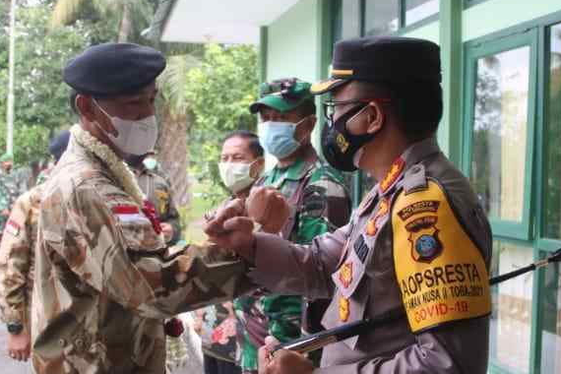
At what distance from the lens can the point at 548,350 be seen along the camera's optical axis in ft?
14.1

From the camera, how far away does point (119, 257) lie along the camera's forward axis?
6.26 feet

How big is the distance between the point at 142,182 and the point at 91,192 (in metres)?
2.95

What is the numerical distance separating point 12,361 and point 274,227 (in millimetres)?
5242

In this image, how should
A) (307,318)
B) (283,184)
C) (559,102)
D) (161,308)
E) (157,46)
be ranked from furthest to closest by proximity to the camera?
(157,46) > (559,102) > (283,184) > (307,318) > (161,308)

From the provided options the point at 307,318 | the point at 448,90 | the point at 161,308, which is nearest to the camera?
the point at 161,308

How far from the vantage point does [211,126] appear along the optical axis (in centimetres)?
1225

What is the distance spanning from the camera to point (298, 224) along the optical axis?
3097 mm

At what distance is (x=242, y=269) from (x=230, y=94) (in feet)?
33.5

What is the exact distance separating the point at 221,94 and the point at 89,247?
10.4m

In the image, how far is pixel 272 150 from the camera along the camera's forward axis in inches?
135

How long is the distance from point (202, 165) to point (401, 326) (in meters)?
13.4

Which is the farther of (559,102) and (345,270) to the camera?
(559,102)

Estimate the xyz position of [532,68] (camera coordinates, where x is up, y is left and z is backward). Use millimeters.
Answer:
(731, -1556, -4304)

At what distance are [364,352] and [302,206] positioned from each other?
1.46 meters

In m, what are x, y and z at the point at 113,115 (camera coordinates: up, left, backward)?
(0.23, 0.54, -2.22)

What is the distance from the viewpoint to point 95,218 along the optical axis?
195 centimetres

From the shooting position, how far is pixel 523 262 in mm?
4561

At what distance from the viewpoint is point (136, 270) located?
1.91 m

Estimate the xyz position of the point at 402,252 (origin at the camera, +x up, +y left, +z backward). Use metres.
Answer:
(-0.15, -0.28, -1.60)

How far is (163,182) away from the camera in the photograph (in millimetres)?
5208

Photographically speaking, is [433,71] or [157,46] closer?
[433,71]

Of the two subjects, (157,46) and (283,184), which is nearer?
(283,184)
